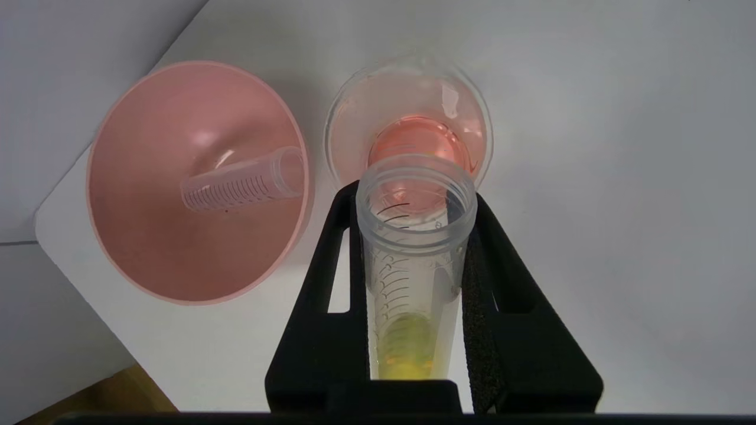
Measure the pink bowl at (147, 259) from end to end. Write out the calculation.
Real size ≈ 15.1 cm
Edges: (197, 61), (197, 303)
Size in pixels = 303 - 61 = 242 px
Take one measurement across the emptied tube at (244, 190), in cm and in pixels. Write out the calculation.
Real size ≈ 3.0 cm
Edges: (239, 161), (247, 206)
Size in pixels = √((247 - 239)² + (206 - 161)²) = 46 px
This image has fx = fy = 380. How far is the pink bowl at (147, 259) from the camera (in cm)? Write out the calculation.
Distance from the camera = focal length · real size / size in pixels = 380 · 15.1 / 242 = 23.7 cm
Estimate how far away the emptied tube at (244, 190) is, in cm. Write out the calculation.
Distance from the camera = focal length · real size / size in pixels = 380 · 3.0 / 46 = 24.8 cm
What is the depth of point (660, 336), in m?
0.256
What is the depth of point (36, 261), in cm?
38.4
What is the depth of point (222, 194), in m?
0.263
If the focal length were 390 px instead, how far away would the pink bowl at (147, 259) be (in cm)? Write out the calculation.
Distance from the camera = focal length · real size / size in pixels = 390 · 15.1 / 242 = 24.3 cm
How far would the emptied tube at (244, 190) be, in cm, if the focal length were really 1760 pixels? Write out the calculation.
Distance from the camera = focal length · real size / size in pixels = 1760 · 3.0 / 46 = 114.8 cm
